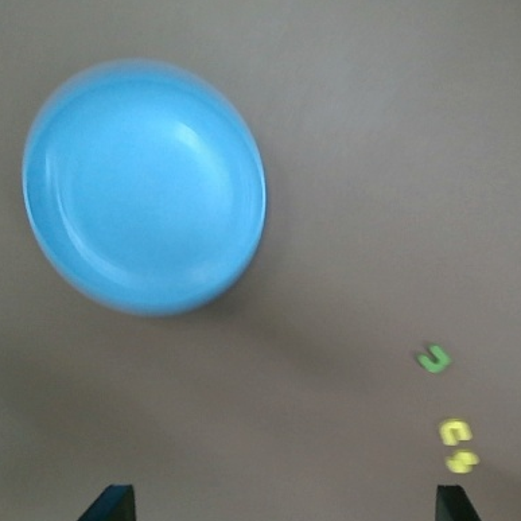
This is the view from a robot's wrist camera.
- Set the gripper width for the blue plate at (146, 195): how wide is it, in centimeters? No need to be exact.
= 20
